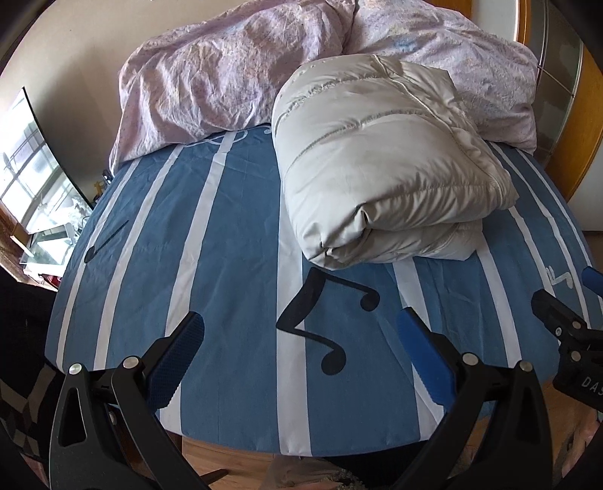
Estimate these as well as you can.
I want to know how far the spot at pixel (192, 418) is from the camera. ~0.166 meters
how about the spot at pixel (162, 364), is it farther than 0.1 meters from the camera no
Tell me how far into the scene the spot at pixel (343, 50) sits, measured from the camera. ~0.368 meters
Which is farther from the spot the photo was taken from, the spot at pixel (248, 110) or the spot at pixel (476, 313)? the spot at pixel (248, 110)
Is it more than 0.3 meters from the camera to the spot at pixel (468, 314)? no
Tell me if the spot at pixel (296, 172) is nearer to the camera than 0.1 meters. no
